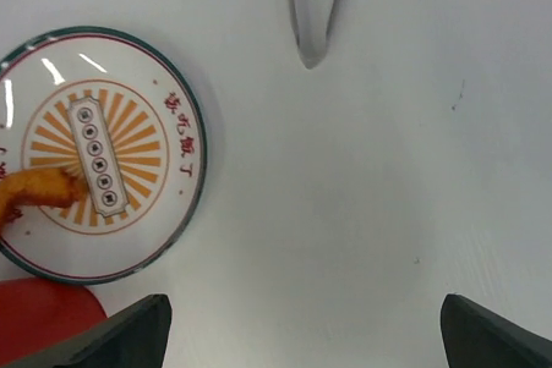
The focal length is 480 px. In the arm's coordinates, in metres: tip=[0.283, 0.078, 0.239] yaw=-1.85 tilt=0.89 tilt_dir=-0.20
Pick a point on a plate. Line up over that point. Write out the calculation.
Plate: at (86, 99)
Spot straight below the gripper: (337, 275)
Error right in the picture ≈ -0.200 m
Error up in the picture ≈ 0.142 m
Picture right, in the arm's axes = (cos(yaw), sin(yaw)) = (cos(-1.85), sin(-1.85)) = (-0.276, -0.961)
Picture up, in the arm's axes = (-sin(yaw), cos(yaw)) = (0.961, -0.276)
Move = error right * picture right + error up * picture up = -0.200 * (-0.276, -0.961) + 0.142 * (0.961, -0.276) = (0.192, 0.153) m
New position = tip + move = (0.283, 0.078) + (0.192, 0.153) = (0.475, 0.231) m
Length of the move = sqrt(0.192^2 + 0.153^2) = 0.246 m
Lined up already (within 0.02 m)? 0.246 >= 0.02, so no
